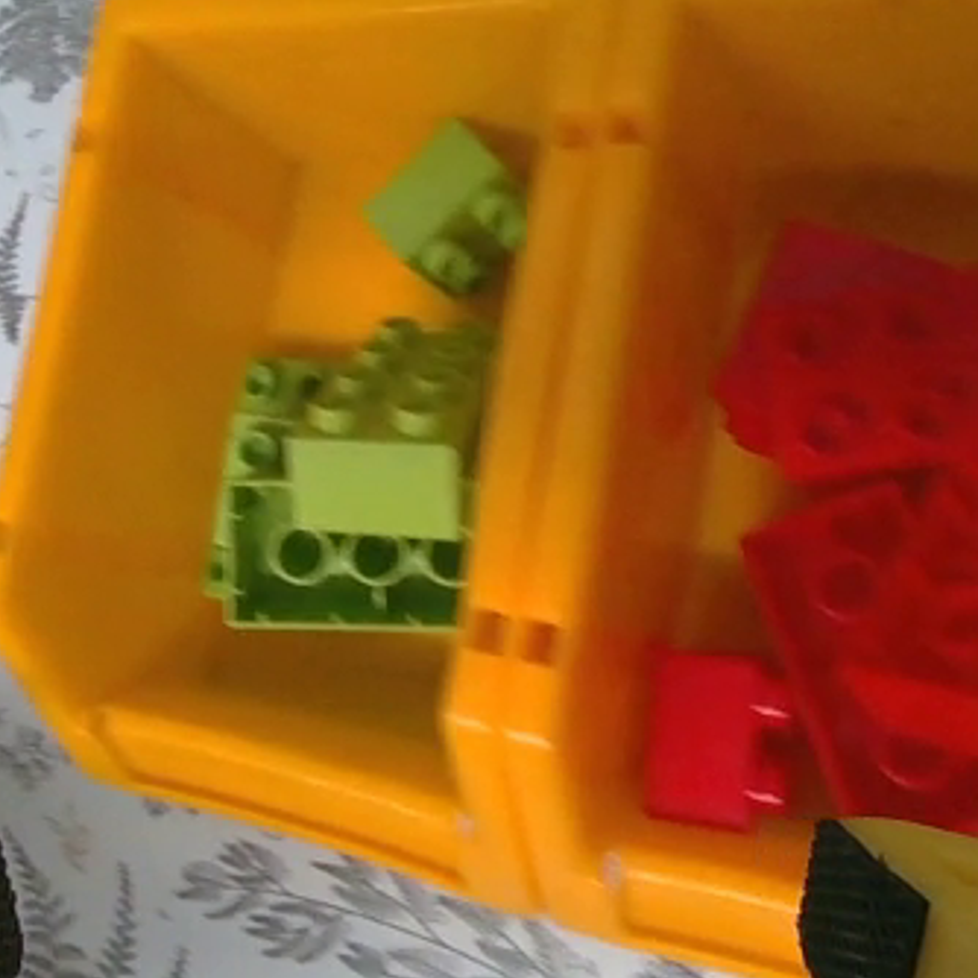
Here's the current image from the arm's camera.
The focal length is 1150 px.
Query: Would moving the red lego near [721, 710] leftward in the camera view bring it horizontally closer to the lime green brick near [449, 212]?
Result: yes
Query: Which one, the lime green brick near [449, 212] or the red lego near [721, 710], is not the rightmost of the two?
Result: the lime green brick
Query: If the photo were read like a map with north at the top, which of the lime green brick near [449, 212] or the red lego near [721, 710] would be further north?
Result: the lime green brick
